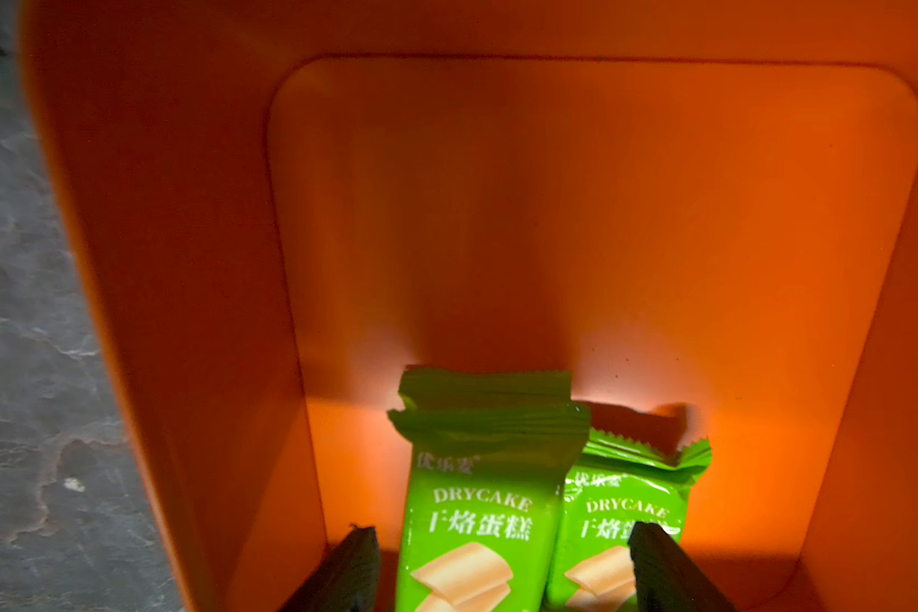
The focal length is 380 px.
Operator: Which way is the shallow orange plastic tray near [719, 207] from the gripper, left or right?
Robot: right
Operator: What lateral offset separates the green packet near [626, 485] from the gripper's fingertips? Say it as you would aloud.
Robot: right four centimetres
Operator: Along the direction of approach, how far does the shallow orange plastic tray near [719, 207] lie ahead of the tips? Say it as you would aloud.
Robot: five centimetres
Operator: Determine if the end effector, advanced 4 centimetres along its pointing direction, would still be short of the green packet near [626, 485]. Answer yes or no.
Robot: no
